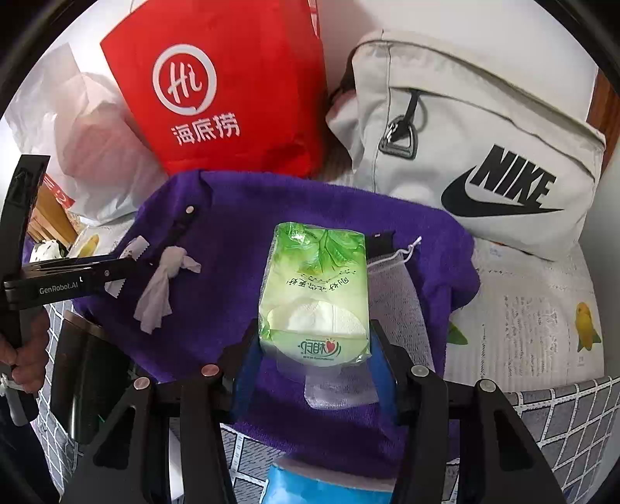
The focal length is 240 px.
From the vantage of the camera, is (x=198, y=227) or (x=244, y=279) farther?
(x=198, y=227)

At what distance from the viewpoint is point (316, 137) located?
0.231 meters

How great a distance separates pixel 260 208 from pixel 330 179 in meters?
0.092

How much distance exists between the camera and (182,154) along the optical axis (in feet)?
0.810

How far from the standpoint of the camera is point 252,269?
212 mm

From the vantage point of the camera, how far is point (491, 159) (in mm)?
143

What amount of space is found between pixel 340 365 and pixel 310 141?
0.211m

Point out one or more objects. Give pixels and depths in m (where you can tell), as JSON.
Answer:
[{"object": "green tissue pack", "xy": [314, 295], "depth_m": 0.114}, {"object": "purple towel", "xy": [240, 217], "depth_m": 0.247}, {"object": "grey Nike bag", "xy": [484, 155], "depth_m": 0.144}, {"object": "white plastic bag", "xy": [85, 132]}, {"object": "white mesh pouch", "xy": [391, 287]}, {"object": "red Hi bag", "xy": [233, 89], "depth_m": 0.167}]

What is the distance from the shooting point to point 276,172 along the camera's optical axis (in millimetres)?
248

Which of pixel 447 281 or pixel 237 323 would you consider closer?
pixel 447 281

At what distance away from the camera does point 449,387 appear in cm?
7.0

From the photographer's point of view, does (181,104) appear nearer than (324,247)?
No

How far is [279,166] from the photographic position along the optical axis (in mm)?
241

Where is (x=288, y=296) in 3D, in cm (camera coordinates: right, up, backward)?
(-1.2, -1.6, -11.3)

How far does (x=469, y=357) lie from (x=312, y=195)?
0.202 meters

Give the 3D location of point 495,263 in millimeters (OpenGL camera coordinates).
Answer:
(182, 0, -190)

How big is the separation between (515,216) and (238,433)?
0.298 m

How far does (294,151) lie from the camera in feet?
0.739
